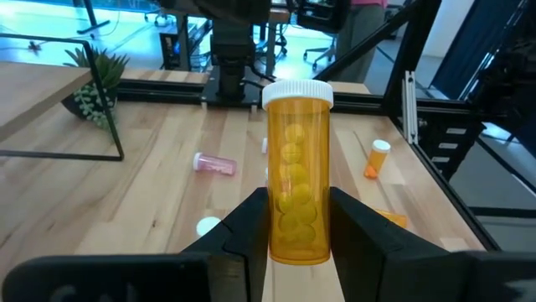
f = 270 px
> Suppose the pink bottle at (211, 164) stays put and the orange medicine bottle at (296, 99) gets nudged toward it. Seen from the camera, does the orange medicine bottle at (296, 99) slide left or right? Format: JSON
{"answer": "left"}
> Suppose the pink bottle at (211, 164) was the goal and the gripper had been traveling to the left as the camera sees it. Has it stopped short or overshot? Format: JSON
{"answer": "stopped short"}
> If an ultrasonic sensor beside the lens pinged both, which echo would return last: the pink bottle at (211, 164) or the orange medicine bottle at (296, 99)? Format: JSON
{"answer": "the pink bottle"}
